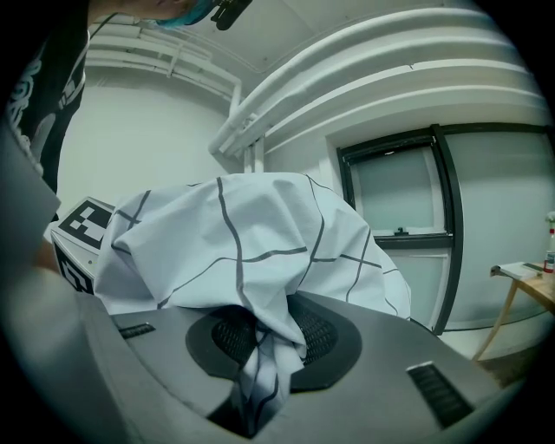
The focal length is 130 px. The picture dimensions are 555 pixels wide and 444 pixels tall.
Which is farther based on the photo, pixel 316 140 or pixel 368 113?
pixel 316 140

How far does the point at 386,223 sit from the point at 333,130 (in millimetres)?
861

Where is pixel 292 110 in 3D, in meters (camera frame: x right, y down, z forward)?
(0.113, -0.833, 0.807)

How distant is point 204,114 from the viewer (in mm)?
1202

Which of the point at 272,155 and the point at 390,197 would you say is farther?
the point at 272,155

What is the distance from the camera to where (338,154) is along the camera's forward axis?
42.17 inches

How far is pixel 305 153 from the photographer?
1043 mm

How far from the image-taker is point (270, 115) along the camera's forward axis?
2.862 feet

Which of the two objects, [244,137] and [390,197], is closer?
[390,197]

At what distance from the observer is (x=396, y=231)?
2.765 feet

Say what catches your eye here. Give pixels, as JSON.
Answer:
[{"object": "dark-framed window", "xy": [401, 202]}]

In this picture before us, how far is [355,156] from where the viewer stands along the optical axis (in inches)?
38.27

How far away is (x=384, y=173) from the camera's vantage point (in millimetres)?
880

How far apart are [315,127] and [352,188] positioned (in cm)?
62.8

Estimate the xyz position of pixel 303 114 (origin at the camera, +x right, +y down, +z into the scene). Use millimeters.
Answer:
(213, -900, 905)

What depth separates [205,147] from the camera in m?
1.246

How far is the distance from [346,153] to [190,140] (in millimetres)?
1586

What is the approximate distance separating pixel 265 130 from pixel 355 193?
38.78 inches
